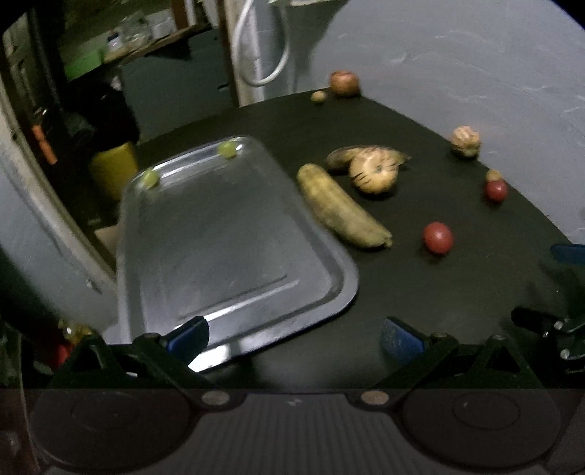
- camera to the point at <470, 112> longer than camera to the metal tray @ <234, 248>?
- yes
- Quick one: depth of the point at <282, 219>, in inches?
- Depth: 11.3 inches.
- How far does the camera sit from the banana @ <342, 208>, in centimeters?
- Maybe 24.4 centimeters.
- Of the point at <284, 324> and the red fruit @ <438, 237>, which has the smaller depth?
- I'd say the point at <284, 324>.
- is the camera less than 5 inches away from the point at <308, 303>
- no
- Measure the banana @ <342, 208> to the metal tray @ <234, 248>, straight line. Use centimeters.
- About 11.2 centimeters, straight-line.
